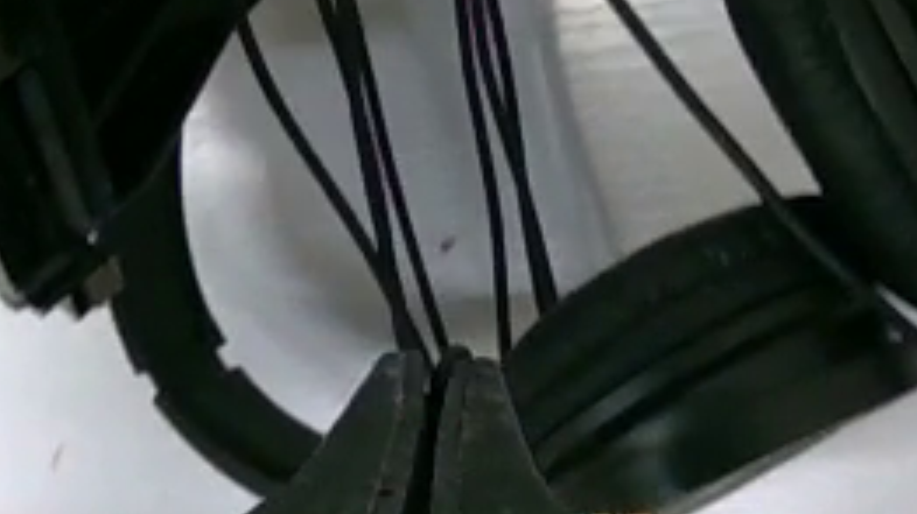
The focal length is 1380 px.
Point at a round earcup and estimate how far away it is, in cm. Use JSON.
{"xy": [715, 347], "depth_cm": 19.4}
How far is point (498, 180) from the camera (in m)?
0.286
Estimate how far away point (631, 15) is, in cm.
27.3
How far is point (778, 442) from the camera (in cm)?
19.6
